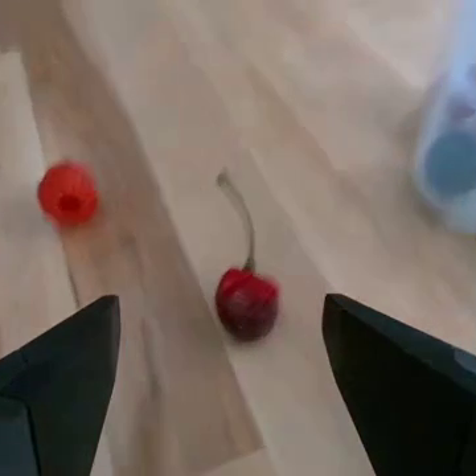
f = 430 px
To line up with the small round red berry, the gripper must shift left.
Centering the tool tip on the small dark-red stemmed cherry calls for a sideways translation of 0.009 metres right.
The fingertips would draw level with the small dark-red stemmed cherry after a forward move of 0.025 metres.
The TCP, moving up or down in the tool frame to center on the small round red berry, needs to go 0.015 metres up.
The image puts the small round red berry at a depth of 0.160 metres.
